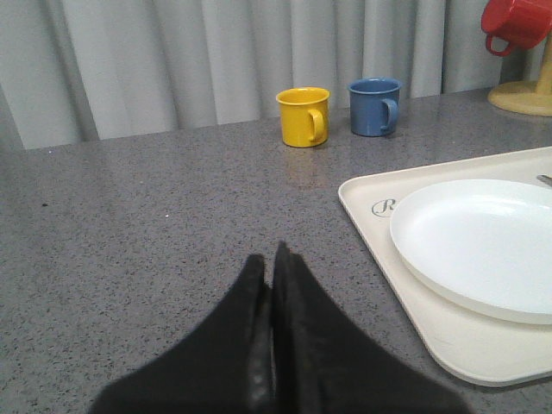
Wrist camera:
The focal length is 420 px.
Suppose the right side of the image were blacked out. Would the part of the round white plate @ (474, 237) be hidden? yes
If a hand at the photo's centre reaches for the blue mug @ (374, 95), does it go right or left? right
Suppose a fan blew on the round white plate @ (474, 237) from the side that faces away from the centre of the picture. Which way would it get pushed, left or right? left
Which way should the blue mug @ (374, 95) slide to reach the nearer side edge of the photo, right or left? right
